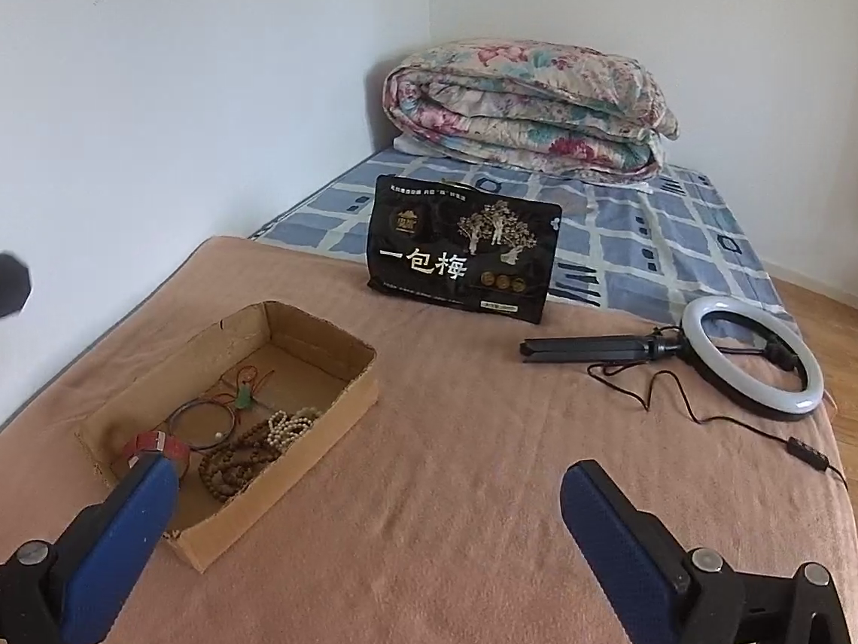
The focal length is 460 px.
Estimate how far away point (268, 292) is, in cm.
63.3
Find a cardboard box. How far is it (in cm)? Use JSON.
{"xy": [321, 367], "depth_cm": 50.3}
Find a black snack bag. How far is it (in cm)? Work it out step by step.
Position in the image: (467, 248)
Endpoints: (369, 229), (552, 264)
Span in the image = √((552 - 369)² + (264 - 229)²) = 186 px
Actual span ≈ 23.4 cm
Depth = focal length × actual span / span in the image = 460 × 23.4 / 186 = 57.9 cm
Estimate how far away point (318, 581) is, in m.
0.315
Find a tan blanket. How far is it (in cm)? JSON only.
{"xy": [413, 615], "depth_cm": 28.9}
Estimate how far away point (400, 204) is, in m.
0.569
